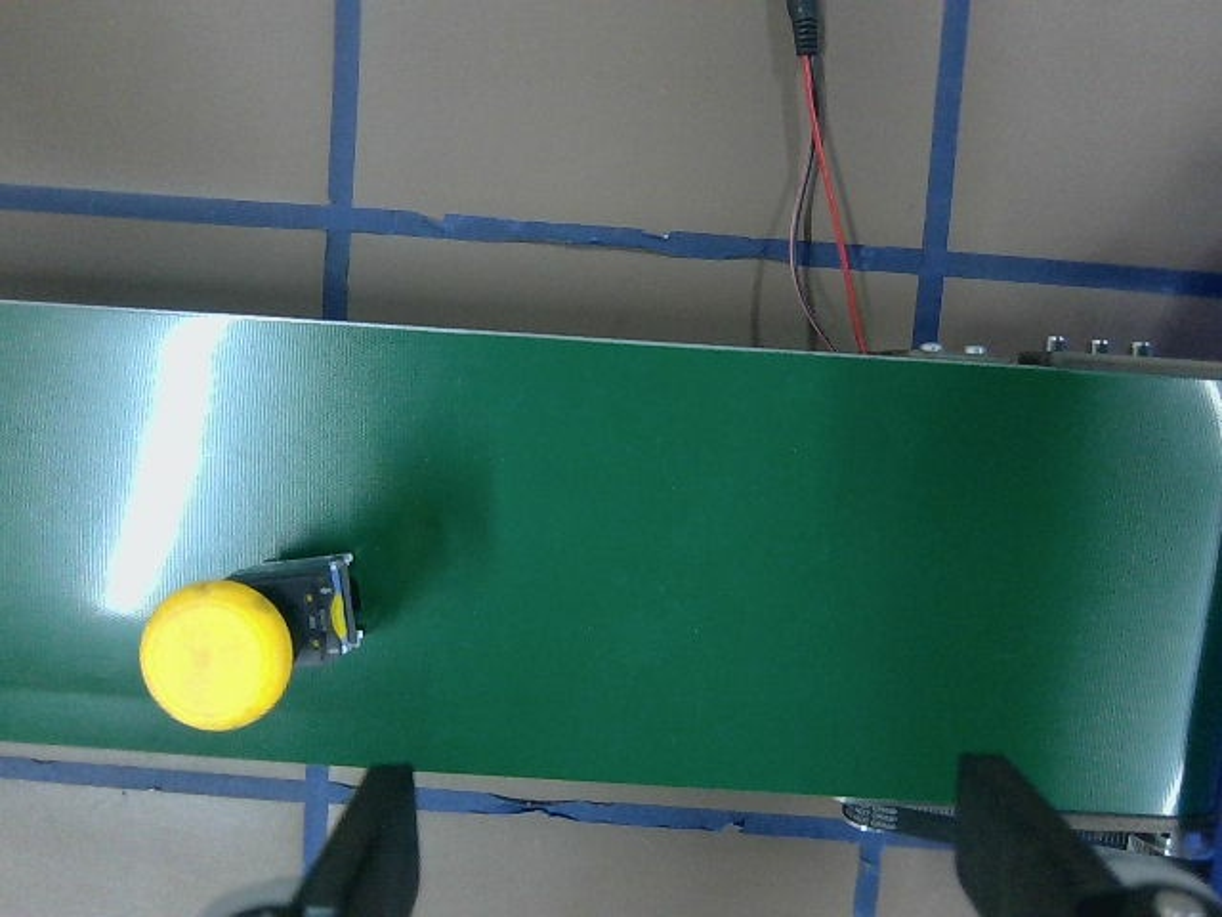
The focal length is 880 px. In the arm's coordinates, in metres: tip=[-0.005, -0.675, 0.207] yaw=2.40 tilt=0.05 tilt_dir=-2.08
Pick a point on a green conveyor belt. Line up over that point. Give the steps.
Green conveyor belt: pixel (652, 564)
Going straight down, the gripper lands at: (658, 616)
Offset right in the image: about -0.002 m
Offset up in the image: about 0.018 m
Image right, in the arm's axes = (cos(yaw), sin(yaw)) = (cos(2.40), sin(2.40)) = (-0.737, 0.675)
Image up, in the arm's axes = (-sin(yaw), cos(yaw)) = (-0.675, -0.737)
Move = offset right * image right + offset up * image up = -0.002 * (-0.737, 0.675) + 0.018 * (-0.675, -0.737) = (-0.011, -0.015) m
New position = tip + move = (-0.005, -0.675) + (-0.011, -0.015) = (-0.016, -0.690) m
Distance to move = sqrt((-0.011)^2 + (-0.015)^2) = 0.019 m
Lined up before the move (within 0.02 m)? 0.019 < 0.02, so yes
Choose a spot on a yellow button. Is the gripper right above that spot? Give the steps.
Yellow button: pixel (218, 644)
Going straight down, the gripper lands at: (658, 616)
Offset right in the image: about -0.126 m
Offset up in the image: about 0.006 m, ignoring height (the point only appears below the landing spot because of the viewpoint)
Image right, in the arm's axes = (cos(yaw), sin(yaw)) = (cos(2.40), sin(2.40)) = (-0.737, 0.675)
Image up, in the arm's axes = (-sin(yaw), cos(yaw)) = (-0.675, -0.737)
Move = offset right * image right + offset up * image up = -0.126 * (-0.737, 0.675) + 0.006 * (-0.675, -0.737) = (0.089, -0.089) m
New position = tip + move = (-0.005, -0.675) + (0.089, -0.089) = (0.084, -0.764) m
Distance to move = sqrt(0.089^2 + (-0.089)^2) = 0.126 m
Lined up (within 0.02 m)? 0.126 >= 0.02, so no
